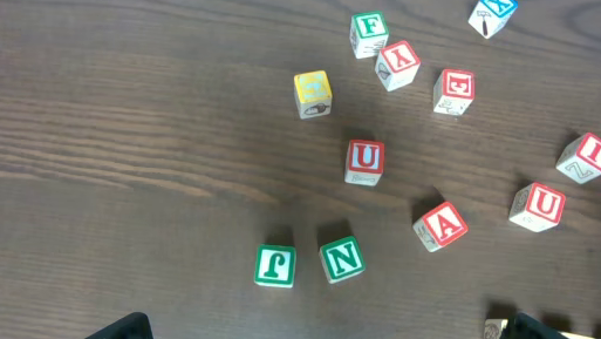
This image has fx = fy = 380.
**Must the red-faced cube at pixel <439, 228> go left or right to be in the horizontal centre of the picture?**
Left.

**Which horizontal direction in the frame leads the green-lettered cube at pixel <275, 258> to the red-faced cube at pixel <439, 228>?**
Right.

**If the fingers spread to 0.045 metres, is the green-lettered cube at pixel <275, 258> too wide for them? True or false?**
False.

